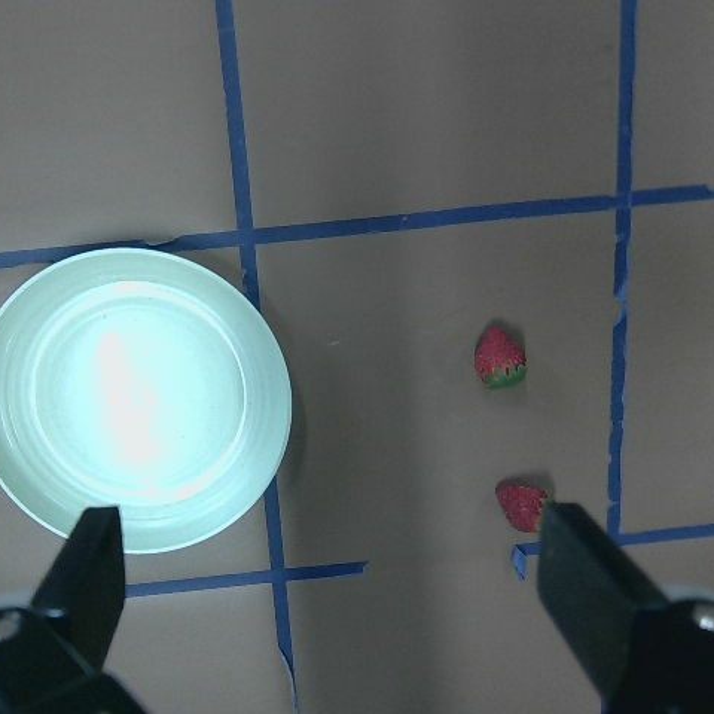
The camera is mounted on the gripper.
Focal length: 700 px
Which direction, right or left, would a robot push the strawberry at pixel (500, 357) to get it to the plate at pixel (130, 387)?
=> Left
Does the strawberry at pixel (500, 357) come in wider than 2 cm?
=> Yes
